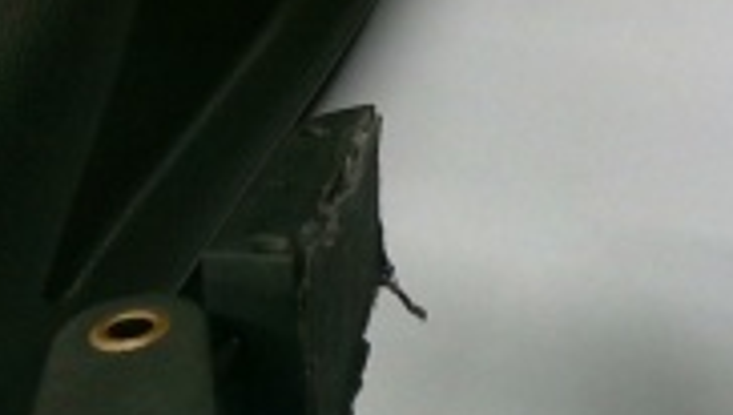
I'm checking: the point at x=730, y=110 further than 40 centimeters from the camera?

no

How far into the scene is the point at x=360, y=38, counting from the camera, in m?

It's 0.203 meters away.

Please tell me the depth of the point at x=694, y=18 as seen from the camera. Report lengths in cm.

Close to 18.2 centimeters.

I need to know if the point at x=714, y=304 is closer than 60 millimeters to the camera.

no

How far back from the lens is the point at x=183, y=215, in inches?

Depth: 6.3 inches.

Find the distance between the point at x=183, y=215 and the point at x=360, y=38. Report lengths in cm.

My estimate is 6.6 centimeters.

